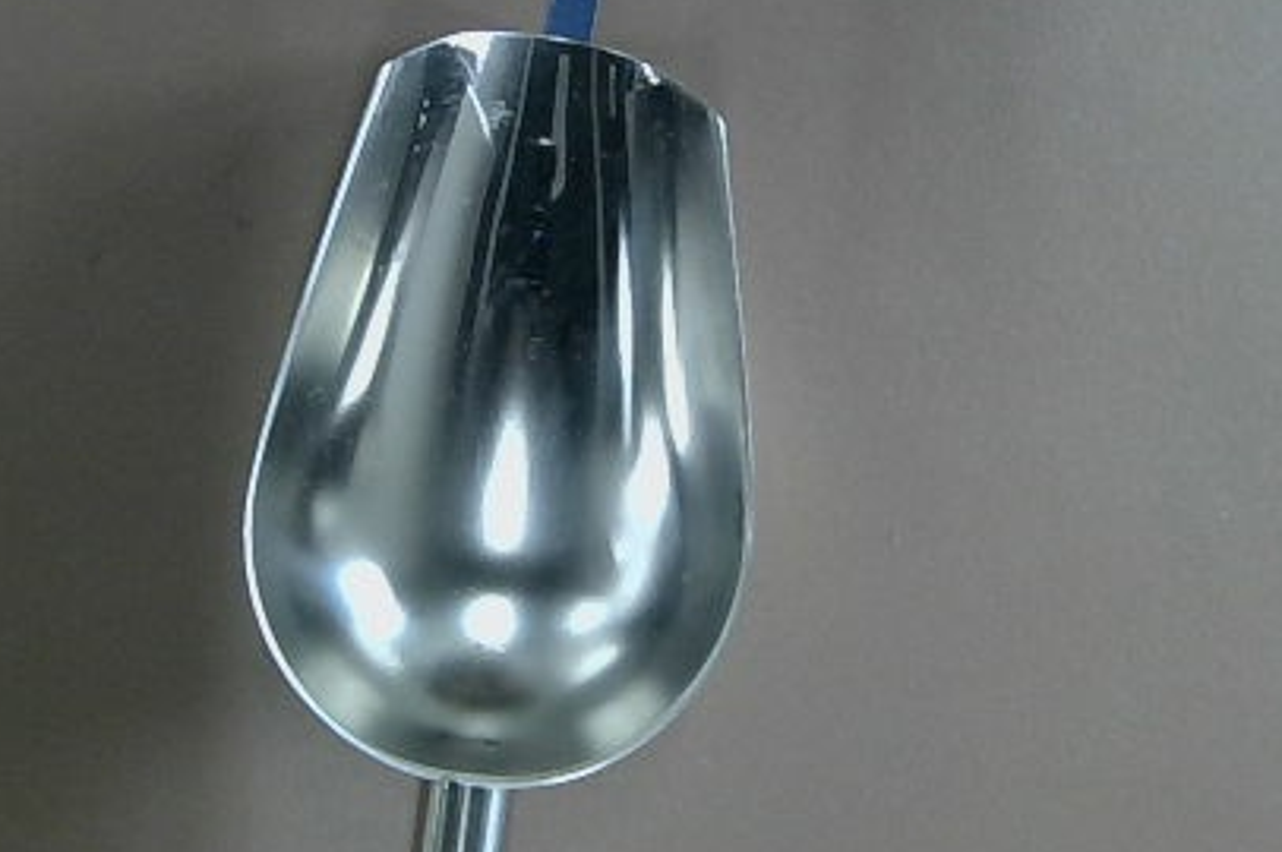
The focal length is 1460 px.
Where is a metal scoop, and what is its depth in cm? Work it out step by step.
Position in the image: (500, 468)
Opposite edges: (247, 550), (743, 550)
Span in pixels = 743 − 247 = 496 px
Actual span ≈ 9.7 cm
Distance = focal length × actual span / span in pixels = 1460 × 9.7 / 496 = 28.6 cm
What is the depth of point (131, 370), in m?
0.314
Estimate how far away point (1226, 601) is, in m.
0.326
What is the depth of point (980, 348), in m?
0.318
